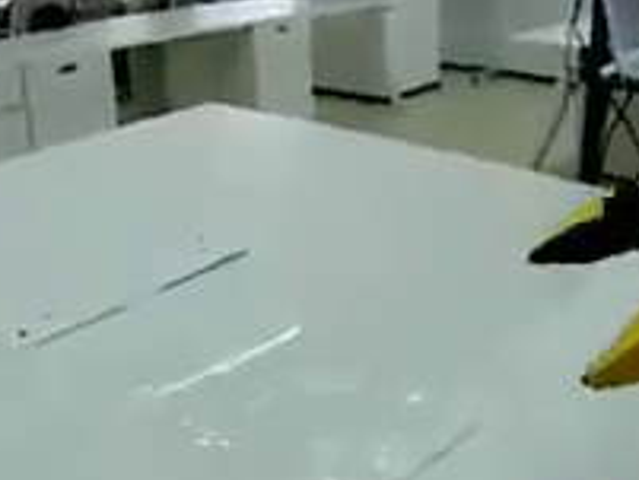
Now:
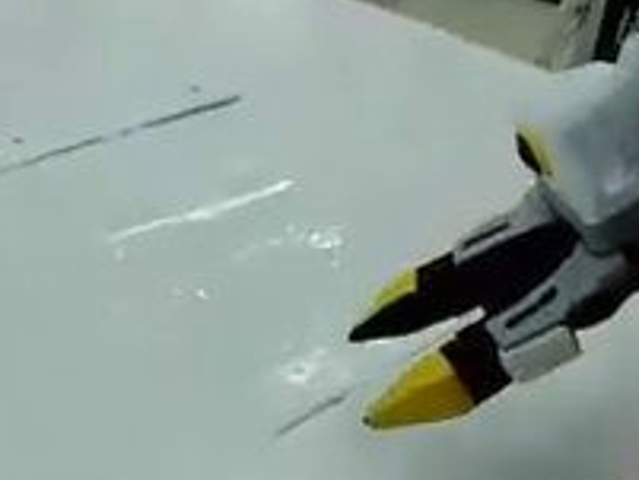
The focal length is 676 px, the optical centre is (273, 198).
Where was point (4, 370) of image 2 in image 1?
out of view
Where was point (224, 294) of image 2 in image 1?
[244, 439]
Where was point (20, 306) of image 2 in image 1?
[64, 468]
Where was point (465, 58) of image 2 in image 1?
[457, 173]
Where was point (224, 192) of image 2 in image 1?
[238, 344]
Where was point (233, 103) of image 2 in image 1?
[243, 256]
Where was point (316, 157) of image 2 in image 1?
[320, 298]
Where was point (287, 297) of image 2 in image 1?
[302, 435]
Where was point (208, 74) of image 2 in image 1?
[215, 229]
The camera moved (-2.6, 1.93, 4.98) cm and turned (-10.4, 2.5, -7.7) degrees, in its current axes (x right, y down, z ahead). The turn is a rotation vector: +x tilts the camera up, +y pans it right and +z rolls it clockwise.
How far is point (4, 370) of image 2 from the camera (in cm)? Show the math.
Match in image 1: out of view, so can't triangulate
Estimated depth: about 35.3 cm
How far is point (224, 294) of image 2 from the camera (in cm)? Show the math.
Match in image 1: (244, 439)
Lens distortion: too large to triangulate
Estimated depth: about 43.1 cm
